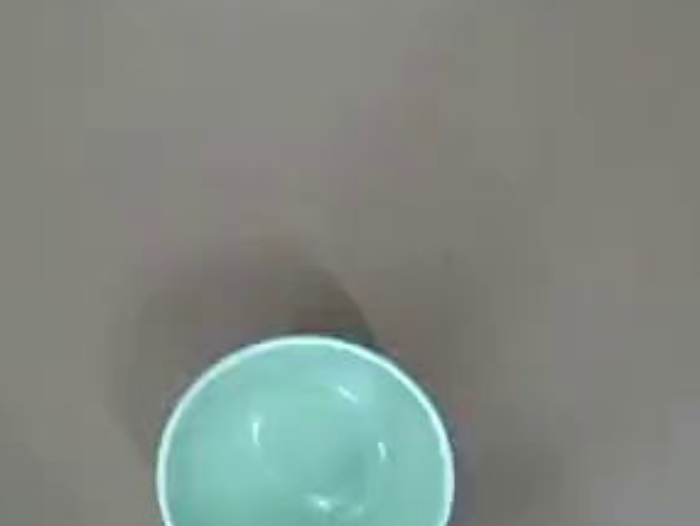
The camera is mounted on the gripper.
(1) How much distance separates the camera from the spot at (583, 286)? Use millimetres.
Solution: About 431 millimetres from the camera.
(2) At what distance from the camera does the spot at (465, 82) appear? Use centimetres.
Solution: Around 41.9 centimetres.
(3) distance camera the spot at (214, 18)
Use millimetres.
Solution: 414 millimetres or so.
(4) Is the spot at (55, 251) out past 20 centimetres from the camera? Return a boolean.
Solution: True
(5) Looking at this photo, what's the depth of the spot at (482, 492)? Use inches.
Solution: That's 17.4 inches.
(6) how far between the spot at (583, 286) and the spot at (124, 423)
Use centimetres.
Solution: 21.9 centimetres or so.
